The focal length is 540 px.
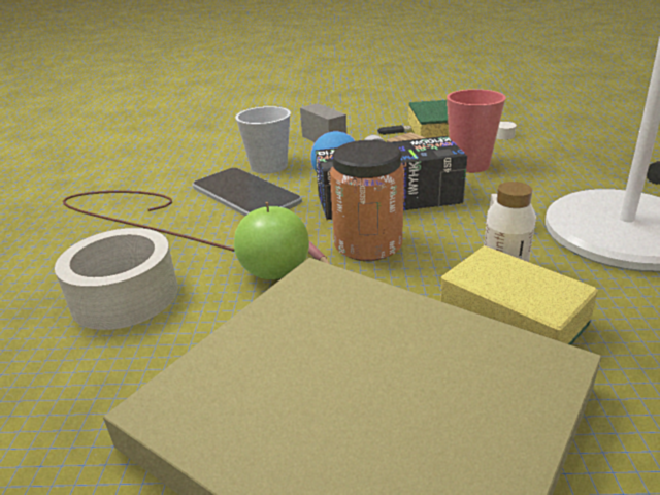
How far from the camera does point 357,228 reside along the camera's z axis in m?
0.54

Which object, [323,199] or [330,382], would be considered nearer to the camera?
[330,382]

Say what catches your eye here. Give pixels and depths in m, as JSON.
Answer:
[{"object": "sponge", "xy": [520, 295], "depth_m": 0.437}, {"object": "cup", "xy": [474, 124], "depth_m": 0.694}, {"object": "block", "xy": [321, 121], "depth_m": 0.832}]

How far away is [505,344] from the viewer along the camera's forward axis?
397 mm

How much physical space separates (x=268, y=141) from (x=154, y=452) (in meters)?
0.49

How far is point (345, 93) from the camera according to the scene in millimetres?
1107

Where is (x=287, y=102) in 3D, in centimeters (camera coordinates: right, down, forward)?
(-8.4, -28.6, 107.2)

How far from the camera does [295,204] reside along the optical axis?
0.68 m

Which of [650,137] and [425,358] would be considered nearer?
[425,358]

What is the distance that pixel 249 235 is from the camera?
50.5 centimetres

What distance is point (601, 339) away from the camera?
0.44 meters

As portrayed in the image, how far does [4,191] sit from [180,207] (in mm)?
281

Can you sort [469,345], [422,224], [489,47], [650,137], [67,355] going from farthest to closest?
[489,47] > [422,224] > [650,137] > [67,355] > [469,345]

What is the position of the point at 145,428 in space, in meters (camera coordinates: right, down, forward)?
(-0.118, 0.116, 0.347)

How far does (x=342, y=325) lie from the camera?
0.42m

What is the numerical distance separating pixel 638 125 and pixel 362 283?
64.5 centimetres

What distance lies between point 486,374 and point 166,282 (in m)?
0.30

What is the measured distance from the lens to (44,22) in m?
2.27
